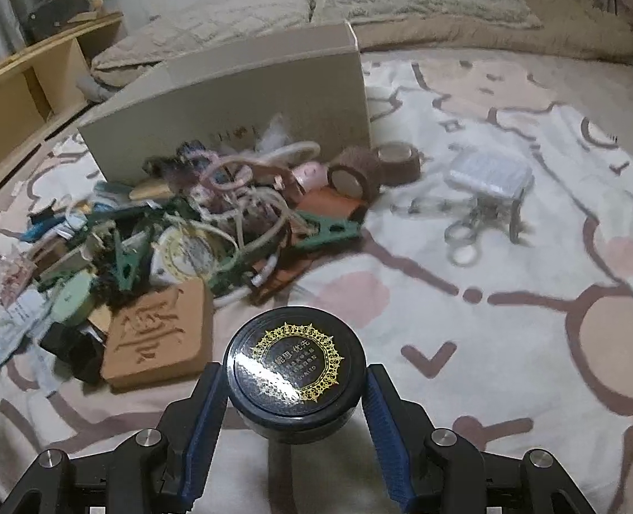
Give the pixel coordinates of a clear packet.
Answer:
(489,177)

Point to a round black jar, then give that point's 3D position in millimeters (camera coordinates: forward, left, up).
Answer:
(291,375), at (104, 8, -37)

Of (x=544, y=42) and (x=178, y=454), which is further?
(x=544, y=42)

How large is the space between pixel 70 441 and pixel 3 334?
0.486 ft

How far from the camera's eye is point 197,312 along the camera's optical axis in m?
0.190

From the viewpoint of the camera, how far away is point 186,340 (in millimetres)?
176

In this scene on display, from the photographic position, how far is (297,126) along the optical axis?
29.9 cm

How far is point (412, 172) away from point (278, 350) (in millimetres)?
214

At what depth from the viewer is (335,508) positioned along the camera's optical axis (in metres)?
0.117

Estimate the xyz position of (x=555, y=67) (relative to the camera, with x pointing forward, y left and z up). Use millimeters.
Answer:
(595, -587, 475)

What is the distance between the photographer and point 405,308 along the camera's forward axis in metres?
0.190

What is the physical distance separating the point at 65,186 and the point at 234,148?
1.151ft

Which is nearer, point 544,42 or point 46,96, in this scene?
point 544,42

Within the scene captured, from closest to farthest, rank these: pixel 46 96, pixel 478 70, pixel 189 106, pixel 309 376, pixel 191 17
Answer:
pixel 309 376
pixel 189 106
pixel 478 70
pixel 191 17
pixel 46 96

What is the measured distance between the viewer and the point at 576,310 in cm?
16.0

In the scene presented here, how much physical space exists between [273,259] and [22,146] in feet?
3.724

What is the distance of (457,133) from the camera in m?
0.343

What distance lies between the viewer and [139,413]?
6.17 inches

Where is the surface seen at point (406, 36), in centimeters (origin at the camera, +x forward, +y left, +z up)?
(75.6, -24.3, 58.6)
